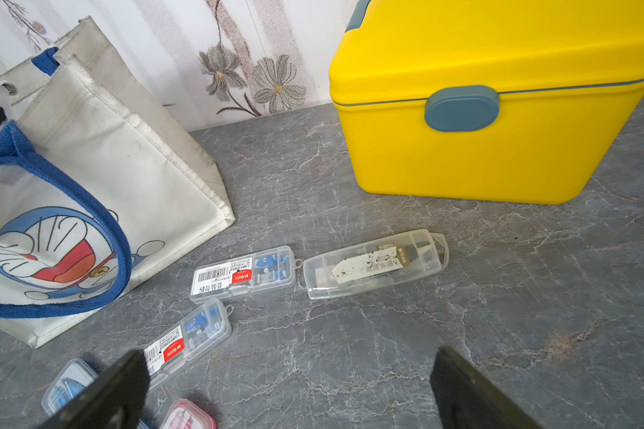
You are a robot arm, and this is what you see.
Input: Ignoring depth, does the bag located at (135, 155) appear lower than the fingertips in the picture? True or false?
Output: False.
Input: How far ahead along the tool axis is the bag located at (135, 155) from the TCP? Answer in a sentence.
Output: The bag located at (135, 155) lies ahead of the gripper tips, along the gripper axis, by 22.0 centimeters.
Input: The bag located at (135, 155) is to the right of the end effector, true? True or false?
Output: False
